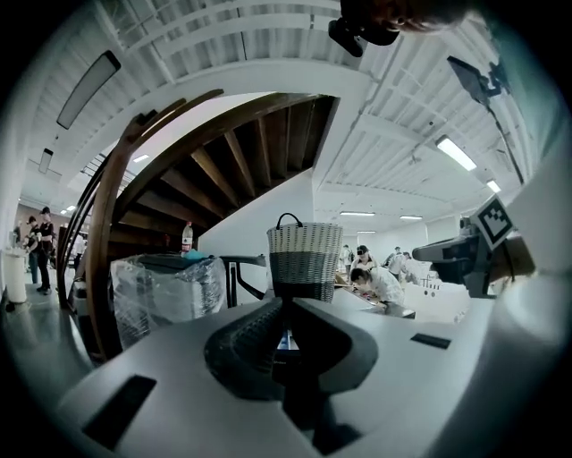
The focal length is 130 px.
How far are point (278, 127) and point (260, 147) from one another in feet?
0.833

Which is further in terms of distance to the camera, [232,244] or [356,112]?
[232,244]

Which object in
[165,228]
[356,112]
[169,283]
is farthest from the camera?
[165,228]

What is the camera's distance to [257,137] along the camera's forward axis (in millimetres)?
1033

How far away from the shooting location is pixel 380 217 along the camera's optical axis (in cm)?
407.5

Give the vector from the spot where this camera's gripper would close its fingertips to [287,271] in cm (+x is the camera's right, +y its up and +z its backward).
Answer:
(0.3, -14.5, -52.4)

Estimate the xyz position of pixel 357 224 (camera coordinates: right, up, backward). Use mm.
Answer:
(2337, 205, -4080)

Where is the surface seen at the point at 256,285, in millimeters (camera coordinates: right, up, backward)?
(-310, -611, -1406)

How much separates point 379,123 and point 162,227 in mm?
2624

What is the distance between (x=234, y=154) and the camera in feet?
3.398

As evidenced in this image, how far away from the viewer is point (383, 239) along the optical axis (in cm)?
430.7

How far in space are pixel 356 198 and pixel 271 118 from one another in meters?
2.907

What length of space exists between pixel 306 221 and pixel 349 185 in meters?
1.599

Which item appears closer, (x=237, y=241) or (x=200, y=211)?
(x=200, y=211)

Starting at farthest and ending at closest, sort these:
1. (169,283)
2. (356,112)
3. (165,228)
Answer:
(165,228)
(356,112)
(169,283)

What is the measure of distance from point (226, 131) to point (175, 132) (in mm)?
450

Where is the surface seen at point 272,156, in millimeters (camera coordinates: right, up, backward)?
(-159, 902, -1532)

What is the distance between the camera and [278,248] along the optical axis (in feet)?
2.221

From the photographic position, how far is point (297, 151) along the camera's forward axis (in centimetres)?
162.4

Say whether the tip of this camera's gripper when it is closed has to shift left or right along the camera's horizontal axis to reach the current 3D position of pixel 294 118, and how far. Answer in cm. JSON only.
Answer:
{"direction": "right", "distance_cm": 8.6}

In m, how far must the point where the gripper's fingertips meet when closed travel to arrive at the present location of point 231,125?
1.073

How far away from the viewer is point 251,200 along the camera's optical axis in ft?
6.566

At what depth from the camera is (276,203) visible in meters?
2.031

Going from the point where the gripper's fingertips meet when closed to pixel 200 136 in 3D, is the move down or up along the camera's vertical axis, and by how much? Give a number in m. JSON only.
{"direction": "up", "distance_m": 0.702}

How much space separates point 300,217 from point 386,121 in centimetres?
170.1

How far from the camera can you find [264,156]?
1303mm

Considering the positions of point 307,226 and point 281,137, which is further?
point 281,137
